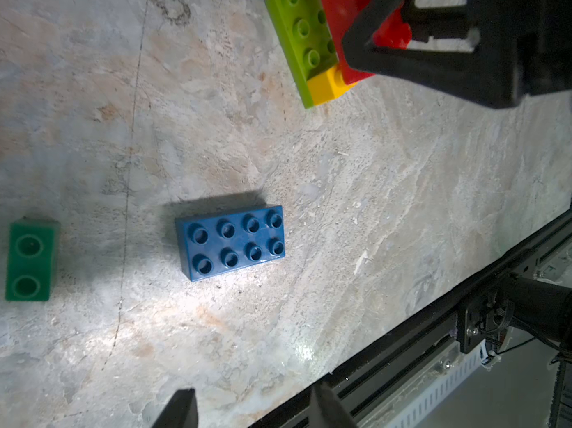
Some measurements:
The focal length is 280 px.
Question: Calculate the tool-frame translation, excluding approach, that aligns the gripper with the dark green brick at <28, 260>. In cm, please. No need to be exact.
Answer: Left: 9 centimeters, then up: 3 centimeters

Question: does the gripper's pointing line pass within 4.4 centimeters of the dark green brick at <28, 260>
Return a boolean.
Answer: False

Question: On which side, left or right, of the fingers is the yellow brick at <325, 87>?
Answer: Right

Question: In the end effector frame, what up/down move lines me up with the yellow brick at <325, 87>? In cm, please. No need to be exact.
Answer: Up: 9 centimeters

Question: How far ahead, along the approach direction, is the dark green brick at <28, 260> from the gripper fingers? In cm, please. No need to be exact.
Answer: 4 centimeters

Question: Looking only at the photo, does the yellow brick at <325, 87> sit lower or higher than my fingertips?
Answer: Higher

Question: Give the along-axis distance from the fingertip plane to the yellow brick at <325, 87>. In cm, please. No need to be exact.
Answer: 13 centimeters

